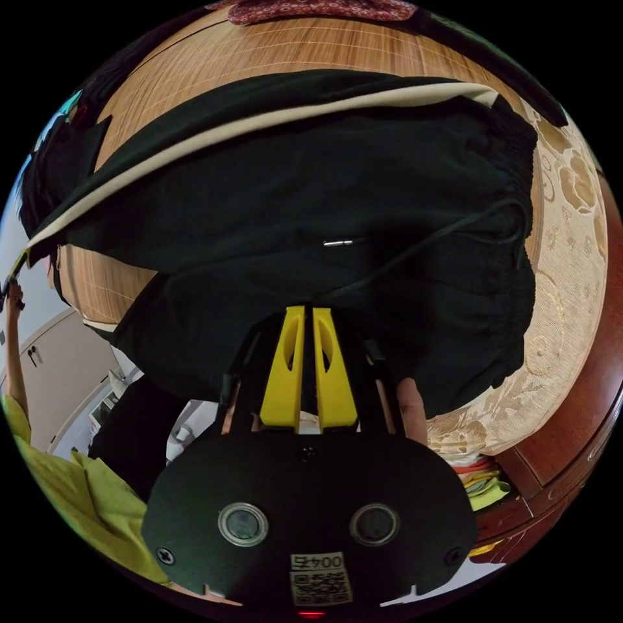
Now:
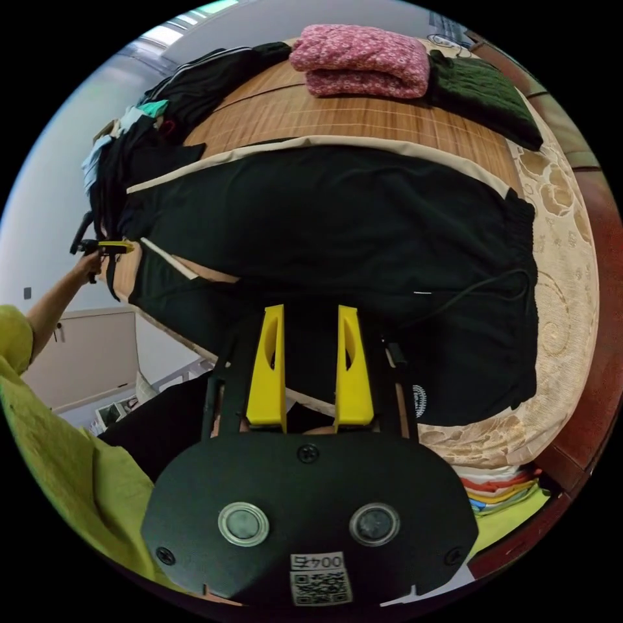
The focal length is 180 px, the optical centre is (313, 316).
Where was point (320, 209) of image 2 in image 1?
[215, 179]
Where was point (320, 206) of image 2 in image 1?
[215, 173]
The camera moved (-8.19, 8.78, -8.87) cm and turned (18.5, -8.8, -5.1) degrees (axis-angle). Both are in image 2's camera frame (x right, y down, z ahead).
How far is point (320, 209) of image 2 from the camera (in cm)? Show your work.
Match in image 1: (215, 179)
Lens distortion: too large to triangulate
Depth by eye ≈ 28.8 cm
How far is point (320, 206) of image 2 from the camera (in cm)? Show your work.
Match in image 1: (215, 173)
Lens distortion: too large to triangulate
Depth by eye ≈ 28.8 cm
